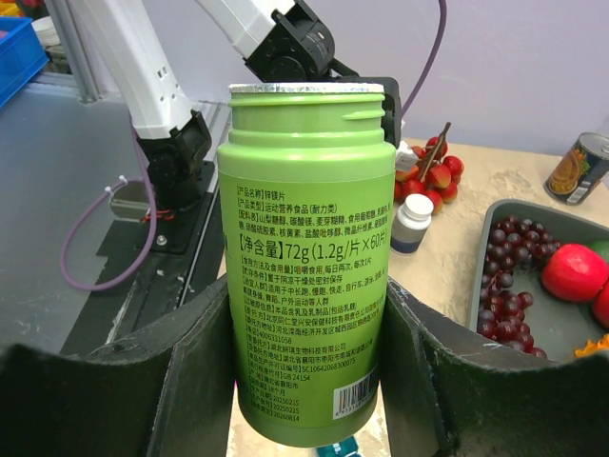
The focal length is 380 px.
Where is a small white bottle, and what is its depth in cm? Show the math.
Location: (413, 222)
Opposite edges: (404, 253), (418, 194)
Size in the image = sqrt((418 - 404)^2 + (253 - 194)^2) = 61 px
Real size: about 9.1 cm
Distance from the camera = focal length * real size / size in the image = 380 * 9.1 / 61 = 56.7 cm
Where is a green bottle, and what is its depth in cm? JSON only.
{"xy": [309, 257], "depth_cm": 9.2}
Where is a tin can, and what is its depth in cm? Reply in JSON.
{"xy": [579, 168], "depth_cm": 63.4}
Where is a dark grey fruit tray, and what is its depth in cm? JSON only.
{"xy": [483, 276], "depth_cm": 51.0}
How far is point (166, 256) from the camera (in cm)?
52.0
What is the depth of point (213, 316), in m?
0.10
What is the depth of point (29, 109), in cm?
70.3
